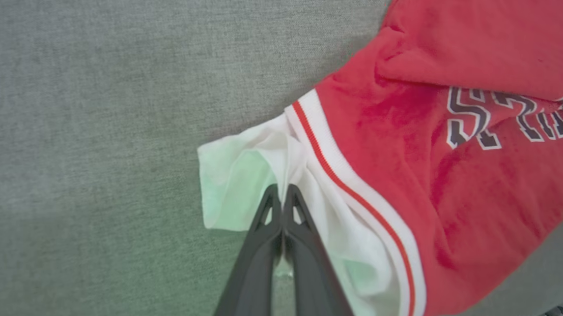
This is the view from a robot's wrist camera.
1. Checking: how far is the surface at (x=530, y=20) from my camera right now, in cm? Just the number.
16.9
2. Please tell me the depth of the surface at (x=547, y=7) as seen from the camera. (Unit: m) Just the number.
0.174
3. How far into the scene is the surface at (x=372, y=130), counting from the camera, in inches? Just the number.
5.6
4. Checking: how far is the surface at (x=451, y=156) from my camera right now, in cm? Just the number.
15.2
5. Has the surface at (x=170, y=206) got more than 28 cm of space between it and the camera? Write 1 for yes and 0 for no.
0
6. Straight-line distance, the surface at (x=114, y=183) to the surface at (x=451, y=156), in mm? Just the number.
196
